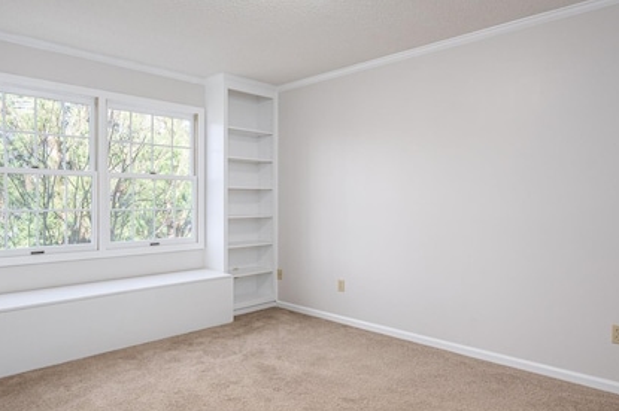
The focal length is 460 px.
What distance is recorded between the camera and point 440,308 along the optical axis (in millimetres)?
3923

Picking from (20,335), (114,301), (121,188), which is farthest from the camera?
(121,188)

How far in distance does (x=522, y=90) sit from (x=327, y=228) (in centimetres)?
206

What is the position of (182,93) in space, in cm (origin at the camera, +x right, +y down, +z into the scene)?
(-129, -114, 454)

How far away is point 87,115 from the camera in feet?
12.5

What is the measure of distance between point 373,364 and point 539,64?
240 cm

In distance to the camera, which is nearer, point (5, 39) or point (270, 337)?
point (5, 39)

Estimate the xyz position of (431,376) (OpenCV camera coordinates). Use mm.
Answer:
(815, 1171, 3292)

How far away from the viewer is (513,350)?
140 inches

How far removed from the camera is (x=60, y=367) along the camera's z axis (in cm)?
307

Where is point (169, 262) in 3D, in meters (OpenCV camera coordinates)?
(-1.40, 0.57, 4.43)

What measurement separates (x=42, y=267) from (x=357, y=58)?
3.24 meters

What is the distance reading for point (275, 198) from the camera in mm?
5152

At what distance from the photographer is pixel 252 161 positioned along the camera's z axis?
503 cm

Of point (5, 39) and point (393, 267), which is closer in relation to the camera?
point (5, 39)

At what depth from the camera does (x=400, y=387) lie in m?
3.06

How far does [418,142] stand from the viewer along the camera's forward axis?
4058 millimetres

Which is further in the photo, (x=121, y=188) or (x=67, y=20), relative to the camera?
(x=121, y=188)

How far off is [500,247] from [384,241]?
3.22 ft

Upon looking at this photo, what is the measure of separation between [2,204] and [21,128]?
62 centimetres

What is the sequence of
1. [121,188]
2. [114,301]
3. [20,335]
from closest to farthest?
[20,335] < [114,301] < [121,188]

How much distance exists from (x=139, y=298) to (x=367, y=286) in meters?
2.06

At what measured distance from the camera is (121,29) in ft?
10.7
